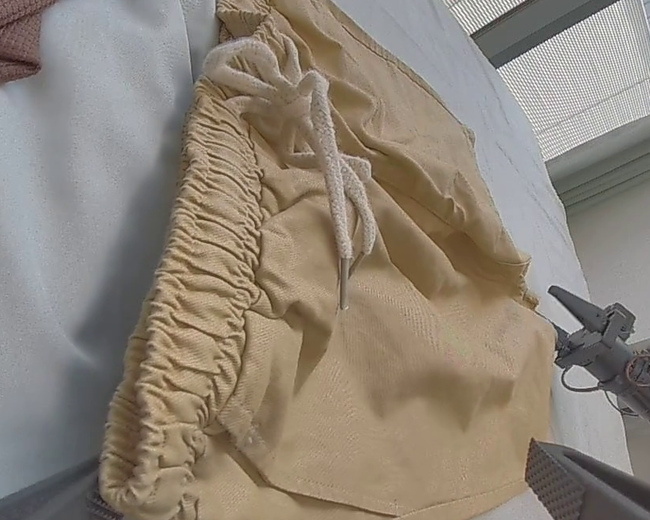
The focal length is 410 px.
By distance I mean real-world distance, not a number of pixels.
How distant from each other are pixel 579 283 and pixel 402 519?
1034 mm

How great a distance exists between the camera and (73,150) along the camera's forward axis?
0.363ft

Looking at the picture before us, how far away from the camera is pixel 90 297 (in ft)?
0.35

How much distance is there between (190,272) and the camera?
10.7cm

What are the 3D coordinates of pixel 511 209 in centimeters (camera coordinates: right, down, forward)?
(30.2, -8.1, 62.9)

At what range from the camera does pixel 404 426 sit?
0.717 feet

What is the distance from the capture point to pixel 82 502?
6.4cm

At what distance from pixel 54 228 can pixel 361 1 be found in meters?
0.46

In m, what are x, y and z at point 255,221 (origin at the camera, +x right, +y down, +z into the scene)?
(-0.023, -0.012, 0.133)

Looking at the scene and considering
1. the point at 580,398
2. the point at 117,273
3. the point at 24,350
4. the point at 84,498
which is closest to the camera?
the point at 84,498

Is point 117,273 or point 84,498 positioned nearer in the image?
point 84,498

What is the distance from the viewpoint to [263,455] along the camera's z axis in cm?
12.9

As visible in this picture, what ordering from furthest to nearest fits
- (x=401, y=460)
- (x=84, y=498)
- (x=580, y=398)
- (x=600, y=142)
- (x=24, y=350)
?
1. (x=600, y=142)
2. (x=580, y=398)
3. (x=401, y=460)
4. (x=24, y=350)
5. (x=84, y=498)

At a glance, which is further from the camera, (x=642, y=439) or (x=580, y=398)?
(x=642, y=439)

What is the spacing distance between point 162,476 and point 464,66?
36.15 inches

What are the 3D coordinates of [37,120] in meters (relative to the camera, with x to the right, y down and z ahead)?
(-0.085, -0.041, 0.103)

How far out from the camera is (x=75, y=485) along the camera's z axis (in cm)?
6.5

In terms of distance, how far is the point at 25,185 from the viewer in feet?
0.32

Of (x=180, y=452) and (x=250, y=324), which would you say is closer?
(x=180, y=452)

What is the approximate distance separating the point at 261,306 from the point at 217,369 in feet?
0.09

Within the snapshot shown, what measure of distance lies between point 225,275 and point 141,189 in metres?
0.04

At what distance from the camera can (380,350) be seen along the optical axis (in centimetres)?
21.0

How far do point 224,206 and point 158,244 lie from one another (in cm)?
2.6
